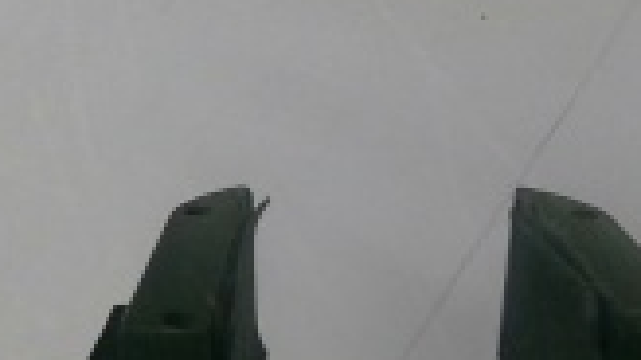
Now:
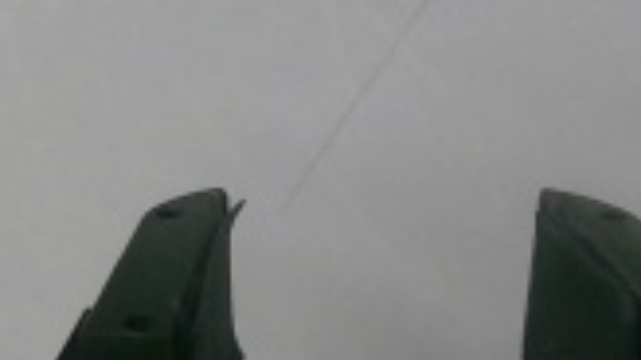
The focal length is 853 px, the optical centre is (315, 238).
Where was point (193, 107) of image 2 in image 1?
[291, 229]
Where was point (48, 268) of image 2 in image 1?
out of view
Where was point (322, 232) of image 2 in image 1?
out of view
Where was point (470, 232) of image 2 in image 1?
out of view
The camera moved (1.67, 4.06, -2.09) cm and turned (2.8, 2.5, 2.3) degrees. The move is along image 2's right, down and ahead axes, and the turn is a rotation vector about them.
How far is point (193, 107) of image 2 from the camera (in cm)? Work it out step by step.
In image 1: (291, 229)
Lens distortion: small
With the camera's turn undone = (291, 229) rotated by (-2.8, -2.5, -2.3) degrees = (254, 272)
Shift in y = 272 − 107 = 165 px
Pixels from centre = 272 − 238 = 34 px
Depth = (focal length × move down − pixels from centre × move ahead) / shift = (853 × 4.06 − 34 × (-2.09)) / 165 = (3463.18 − (-71.06)) / 165 = 3534.24 / 165 = 21.4 cm
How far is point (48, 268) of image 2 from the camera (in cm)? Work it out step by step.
In image 1: out of view, so can't triangulate
Depth ≈ 19.8 cm
